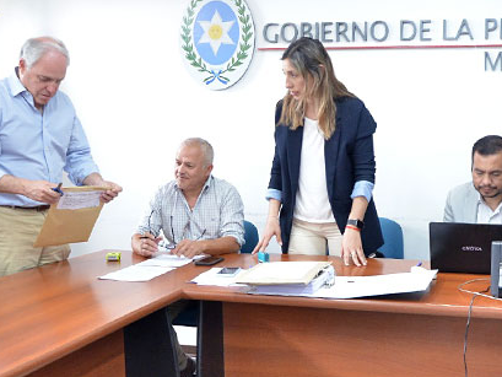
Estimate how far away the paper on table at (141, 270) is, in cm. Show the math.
Edges: (99, 278), (173, 269)
Real span: about 29.7 cm
Span in the image = sqrt((173 - 99)^2 + (278 - 269)^2) = 75 px
Focal length: about 660 px
Depth = focal length * real span / span in the image = 660 * 29.7 / 75 = 261.4 cm
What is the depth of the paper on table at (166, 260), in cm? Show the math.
Edges: (138, 264), (201, 256)
Real span: about 27.2 cm
Span in the image = sqrt((201 - 138)^2 + (264 - 256)^2) = 64 px
Depth = focal length * real span / span in the image = 660 * 27.2 / 64 = 280.5 cm
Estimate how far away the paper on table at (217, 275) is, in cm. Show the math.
Edges: (191, 279), (236, 281)
Real span: about 16.6 cm
Span in the image = sqrt((236 - 191)^2 + (281 - 279)^2) = 45 px
Depth = focal length * real span / span in the image = 660 * 16.6 / 45 = 243.5 cm
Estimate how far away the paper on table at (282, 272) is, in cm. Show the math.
Edges: (235, 281), (329, 263)
Real span: about 33.9 cm
Span in the image = sqrt((329 - 235)^2 + (281 - 263)^2) = 96 px
Depth = focal length * real span / span in the image = 660 * 33.9 / 96 = 233.1 cm
